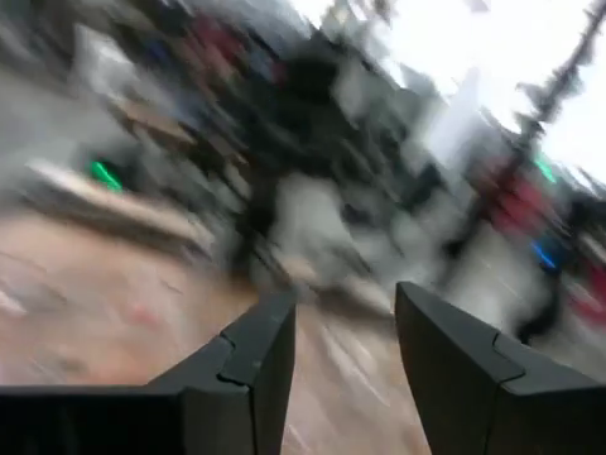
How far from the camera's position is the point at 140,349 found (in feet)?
1.58

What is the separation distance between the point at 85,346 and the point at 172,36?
13.758 ft

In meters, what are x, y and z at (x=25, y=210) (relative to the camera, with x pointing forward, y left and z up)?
(0.641, 0.431, 0.026)

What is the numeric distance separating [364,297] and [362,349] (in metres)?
0.14

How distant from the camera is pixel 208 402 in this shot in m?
0.04

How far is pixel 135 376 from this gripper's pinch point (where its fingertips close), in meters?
0.41

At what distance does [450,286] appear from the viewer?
28.98 inches

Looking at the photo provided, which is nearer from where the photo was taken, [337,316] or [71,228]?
[71,228]

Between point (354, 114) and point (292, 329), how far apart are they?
0.32m

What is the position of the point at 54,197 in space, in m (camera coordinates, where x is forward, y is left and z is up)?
(0.691, 0.416, 0.050)

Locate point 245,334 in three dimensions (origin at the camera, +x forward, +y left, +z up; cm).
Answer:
(7.4, 1.0, -1.9)

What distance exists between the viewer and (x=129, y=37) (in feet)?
13.47

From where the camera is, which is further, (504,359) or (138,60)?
(138,60)

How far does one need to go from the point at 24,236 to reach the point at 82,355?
0.815 ft

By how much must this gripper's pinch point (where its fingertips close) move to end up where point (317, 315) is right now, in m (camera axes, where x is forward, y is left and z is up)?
(0.615, -0.014, -0.136)

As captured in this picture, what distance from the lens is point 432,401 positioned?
0.08 meters

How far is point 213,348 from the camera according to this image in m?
0.07

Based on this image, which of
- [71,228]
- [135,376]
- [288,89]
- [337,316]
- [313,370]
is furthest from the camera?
[337,316]

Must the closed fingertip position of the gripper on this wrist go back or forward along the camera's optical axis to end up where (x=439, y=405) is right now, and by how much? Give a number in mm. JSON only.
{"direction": "back", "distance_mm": 31}

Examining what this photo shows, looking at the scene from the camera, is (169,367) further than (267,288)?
No

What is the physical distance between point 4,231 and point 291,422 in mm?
473

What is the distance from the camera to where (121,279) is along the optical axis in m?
0.59

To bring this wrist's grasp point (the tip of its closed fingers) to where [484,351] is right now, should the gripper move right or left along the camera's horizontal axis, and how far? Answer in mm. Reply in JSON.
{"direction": "right", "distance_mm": 18}

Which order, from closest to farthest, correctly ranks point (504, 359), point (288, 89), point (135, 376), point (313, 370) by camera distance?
point (504, 359) < point (288, 89) < point (135, 376) < point (313, 370)

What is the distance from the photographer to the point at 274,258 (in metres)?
0.74

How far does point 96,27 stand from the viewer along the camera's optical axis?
13.637ft

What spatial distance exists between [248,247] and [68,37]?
15.299 feet
